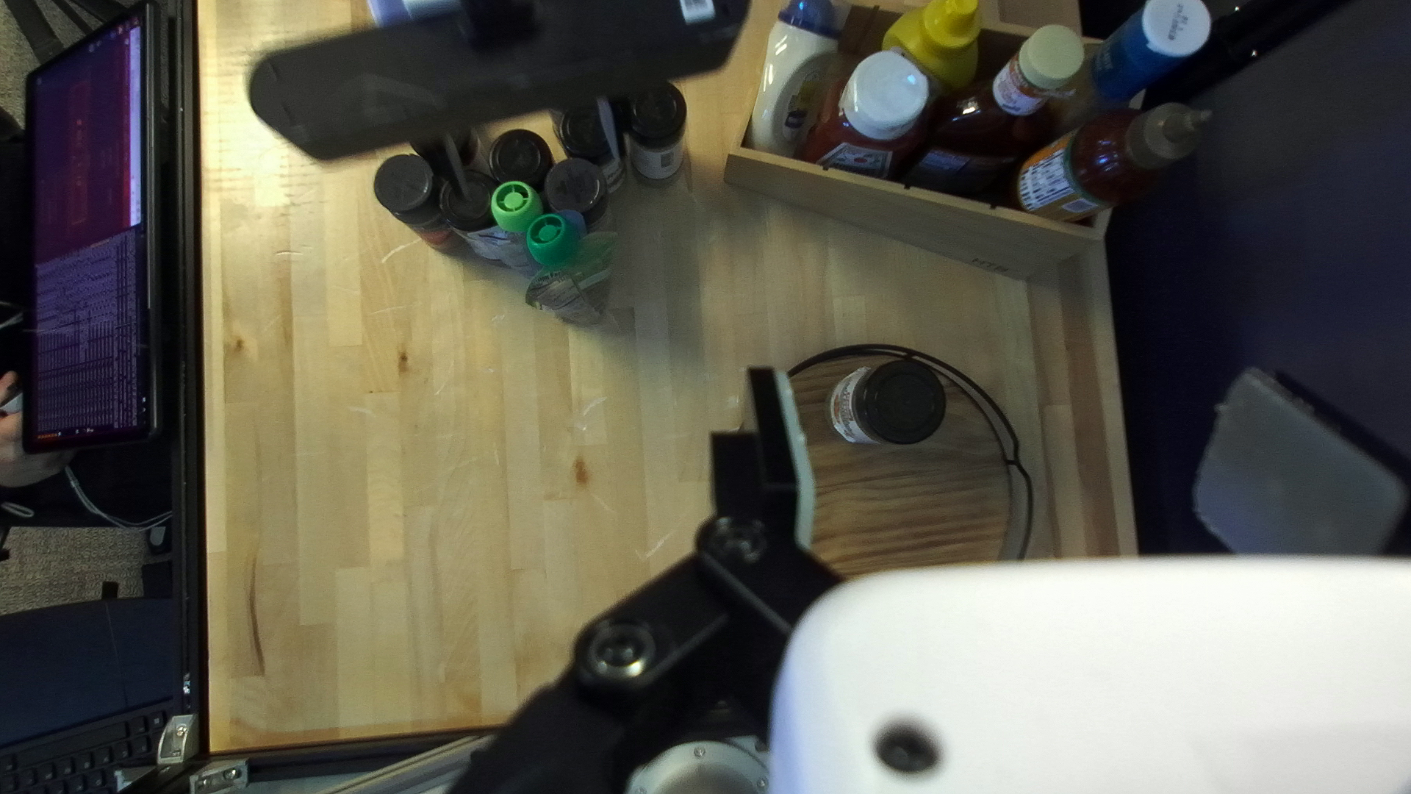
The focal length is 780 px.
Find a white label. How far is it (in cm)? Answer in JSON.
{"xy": [864, 161], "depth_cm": 57.6}
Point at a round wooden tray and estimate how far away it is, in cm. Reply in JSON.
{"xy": [913, 500], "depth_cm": 62.0}
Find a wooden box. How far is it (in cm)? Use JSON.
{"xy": [977, 232], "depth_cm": 58.9}
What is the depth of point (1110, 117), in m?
0.464
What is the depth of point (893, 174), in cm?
61.0
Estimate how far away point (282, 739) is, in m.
0.612
